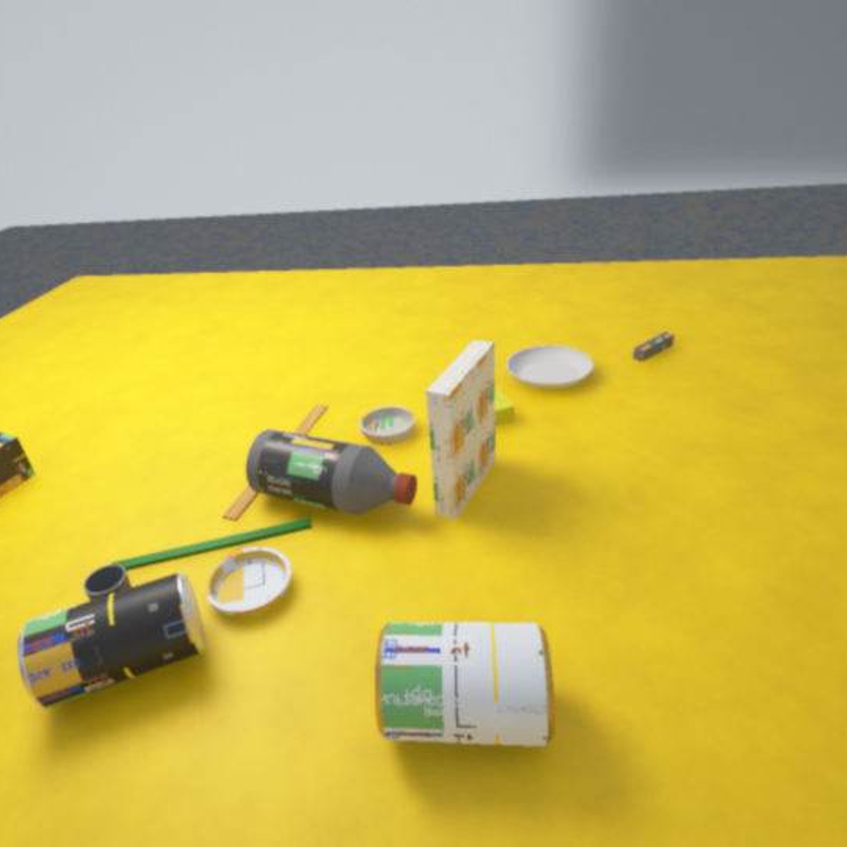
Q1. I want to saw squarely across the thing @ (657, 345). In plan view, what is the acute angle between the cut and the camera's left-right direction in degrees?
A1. Approx. 54 degrees.

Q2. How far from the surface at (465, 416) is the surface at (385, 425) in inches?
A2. Approx. 7.8 in.

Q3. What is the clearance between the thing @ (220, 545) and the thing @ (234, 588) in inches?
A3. Approx. 1.0 in.

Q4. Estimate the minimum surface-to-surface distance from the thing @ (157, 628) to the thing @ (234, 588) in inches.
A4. Approx. 0.3 in.

